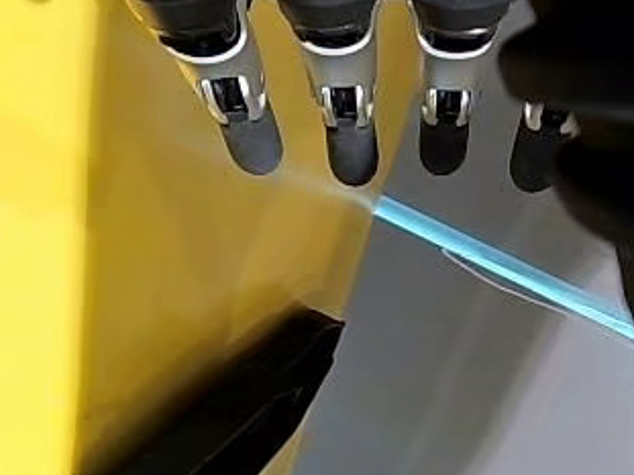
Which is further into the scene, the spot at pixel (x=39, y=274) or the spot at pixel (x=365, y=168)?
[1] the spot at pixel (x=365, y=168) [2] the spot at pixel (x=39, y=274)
2
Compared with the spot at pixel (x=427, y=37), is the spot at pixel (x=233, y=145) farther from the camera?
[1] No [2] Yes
2
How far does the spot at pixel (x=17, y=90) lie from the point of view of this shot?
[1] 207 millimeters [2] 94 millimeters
1
